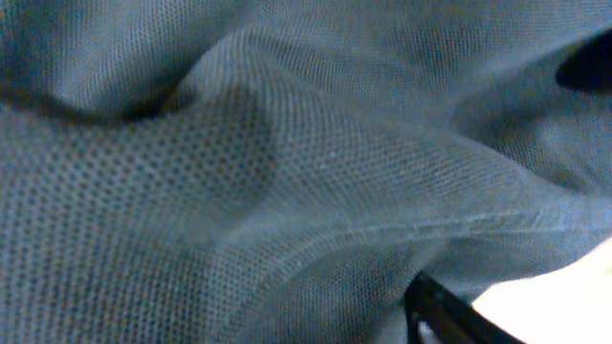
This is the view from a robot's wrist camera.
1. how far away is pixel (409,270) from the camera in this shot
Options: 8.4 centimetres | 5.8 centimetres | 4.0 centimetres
8.4 centimetres
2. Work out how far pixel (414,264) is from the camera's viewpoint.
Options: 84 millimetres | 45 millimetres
84 millimetres
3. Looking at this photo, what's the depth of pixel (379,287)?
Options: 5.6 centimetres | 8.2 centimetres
8.2 centimetres
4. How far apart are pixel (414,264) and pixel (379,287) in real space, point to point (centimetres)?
1.2 centimetres.
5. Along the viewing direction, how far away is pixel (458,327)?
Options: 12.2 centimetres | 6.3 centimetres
6.3 centimetres
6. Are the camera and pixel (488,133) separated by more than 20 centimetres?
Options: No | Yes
No
